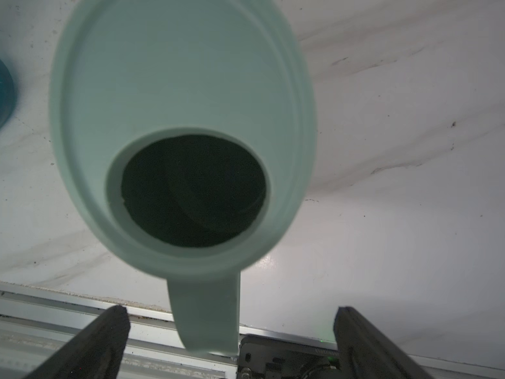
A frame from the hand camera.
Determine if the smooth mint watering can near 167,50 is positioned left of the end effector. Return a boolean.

True

